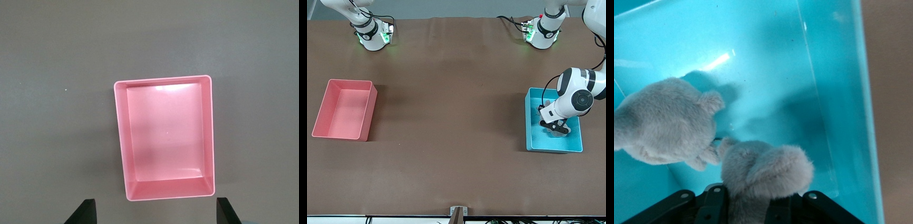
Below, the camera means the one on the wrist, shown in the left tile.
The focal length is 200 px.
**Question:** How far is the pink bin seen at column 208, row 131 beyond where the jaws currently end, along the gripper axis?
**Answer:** 40.7 cm

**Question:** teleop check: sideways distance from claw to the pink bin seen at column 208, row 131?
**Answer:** Right: 12.0 cm

